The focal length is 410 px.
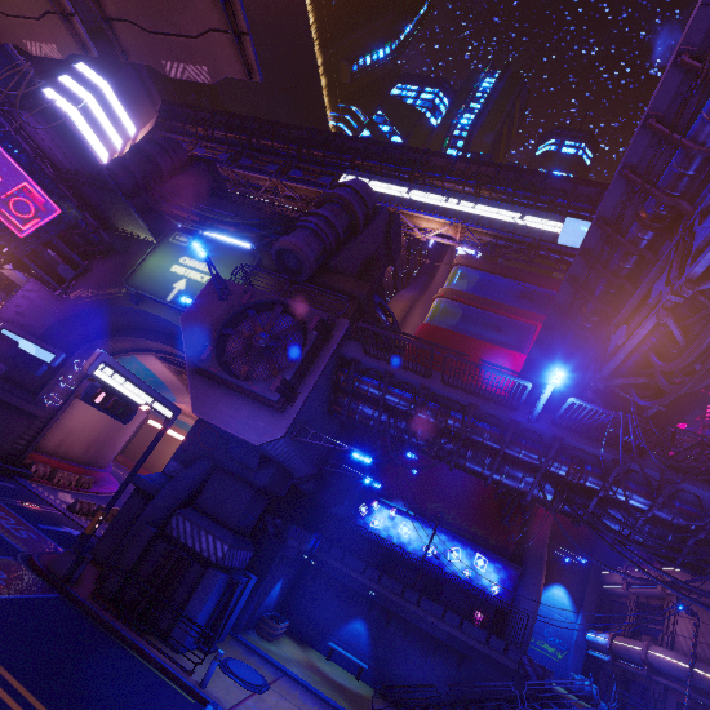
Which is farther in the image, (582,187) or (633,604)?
(582,187)

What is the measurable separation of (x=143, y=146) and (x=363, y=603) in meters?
34.5

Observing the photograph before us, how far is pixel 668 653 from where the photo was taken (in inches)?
880

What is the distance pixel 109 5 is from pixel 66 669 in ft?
51.9

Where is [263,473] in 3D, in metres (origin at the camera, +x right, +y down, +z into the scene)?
(-3.86, 4.99, 17.43)

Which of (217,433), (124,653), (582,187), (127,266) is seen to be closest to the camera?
(124,653)

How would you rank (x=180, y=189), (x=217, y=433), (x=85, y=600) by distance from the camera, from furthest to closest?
(x=180, y=189) > (x=217, y=433) > (x=85, y=600)

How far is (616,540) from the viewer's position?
14.2 m

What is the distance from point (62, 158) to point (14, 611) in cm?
2150

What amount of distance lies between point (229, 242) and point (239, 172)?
34.7m

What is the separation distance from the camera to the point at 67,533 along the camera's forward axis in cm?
2081

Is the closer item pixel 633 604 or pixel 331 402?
pixel 331 402

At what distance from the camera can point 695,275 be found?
30.4 ft

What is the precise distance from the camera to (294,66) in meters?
79.0

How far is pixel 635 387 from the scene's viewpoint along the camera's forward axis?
44.8 feet

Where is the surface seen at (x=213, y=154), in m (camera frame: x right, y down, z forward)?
(-19.59, -27.82, 57.26)

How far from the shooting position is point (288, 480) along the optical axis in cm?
1935

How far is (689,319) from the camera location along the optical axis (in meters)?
9.86

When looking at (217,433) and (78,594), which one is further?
(217,433)

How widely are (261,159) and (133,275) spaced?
3644 centimetres

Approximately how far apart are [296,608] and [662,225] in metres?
25.7

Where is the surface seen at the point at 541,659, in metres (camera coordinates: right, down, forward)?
(14.44, 23.54, 31.96)

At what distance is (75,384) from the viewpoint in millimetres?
29313
